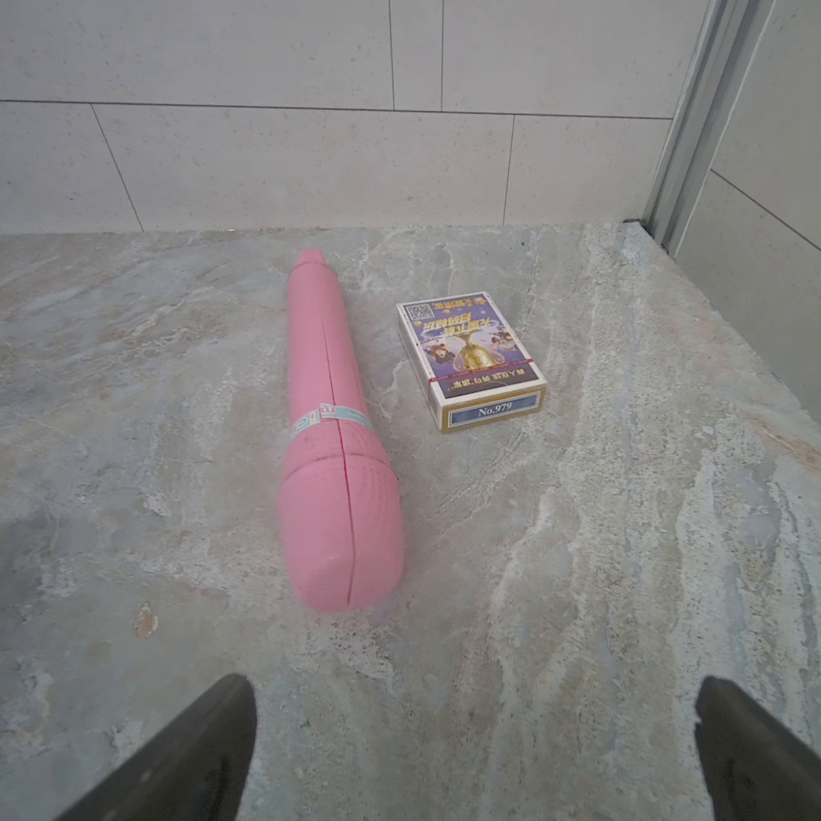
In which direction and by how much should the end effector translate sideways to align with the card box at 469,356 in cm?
0.5 cm to the left.
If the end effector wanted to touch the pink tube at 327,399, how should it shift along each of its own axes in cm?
6.4 cm to the left, 1.3 cm up and 11.6 cm forward.
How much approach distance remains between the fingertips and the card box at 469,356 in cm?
Roughly 18.0 cm.
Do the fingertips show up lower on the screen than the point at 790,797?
No.
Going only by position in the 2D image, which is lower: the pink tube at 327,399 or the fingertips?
The fingertips.
